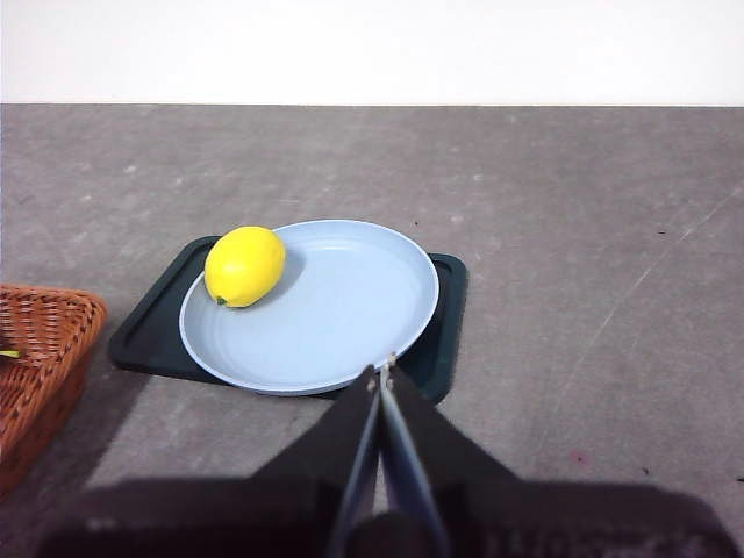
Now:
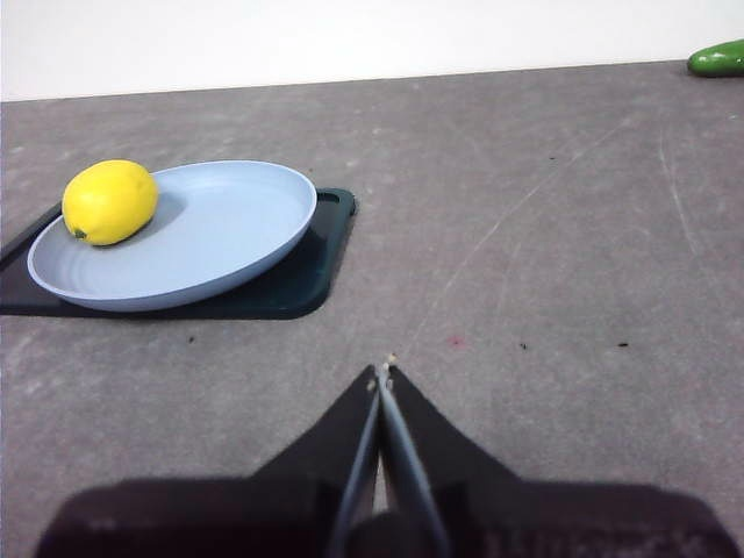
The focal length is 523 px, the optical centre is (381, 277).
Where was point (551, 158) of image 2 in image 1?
[661, 233]
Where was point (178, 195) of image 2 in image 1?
[298, 252]
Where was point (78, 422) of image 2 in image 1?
hidden
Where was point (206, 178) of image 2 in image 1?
[323, 236]
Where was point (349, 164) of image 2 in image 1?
[453, 219]
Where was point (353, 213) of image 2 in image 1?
[465, 285]
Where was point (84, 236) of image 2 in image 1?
[224, 303]
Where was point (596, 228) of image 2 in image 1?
[712, 332]
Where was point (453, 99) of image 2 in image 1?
[553, 140]
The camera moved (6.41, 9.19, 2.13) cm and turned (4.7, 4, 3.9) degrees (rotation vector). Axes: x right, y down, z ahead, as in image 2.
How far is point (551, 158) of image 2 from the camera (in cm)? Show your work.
Same point in image 1: (661, 233)
Lens distortion: small
Corrected for the turn = (661, 233) rotated by (-4.7, -4, -3.9) degrees = (612, 260)
Parallax in y = 260 - 158 = 102 px
Pixels from centre = 260 - 277 = -17 px
Depth = (focal length · move down - pixels from centre · move ahead) / parallax = (523 · 9.19 - (-17) · 2.13) / 102 = (4806.37 - (-36.21)) / 102 = 4842.58 / 102 = 47.5 cm
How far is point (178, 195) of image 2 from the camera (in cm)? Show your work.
Same point in image 1: (298, 252)
Lens distortion: small
Corrected for the turn = (298, 252) rotated by (-4.7, -4, -3.9) degrees = (260, 302)
Parallax in y = 302 - 195 = 107 px
Pixels from centre = 302 - 277 = 25 px
Depth = (focal length · move down - pixels from centre · move ahead) / parallax = (523 · 9.19 - 25 · 2.13) / 107 = (4806.37 - 53.25) / 107 = 4753.12 / 107 = 44.4 cm
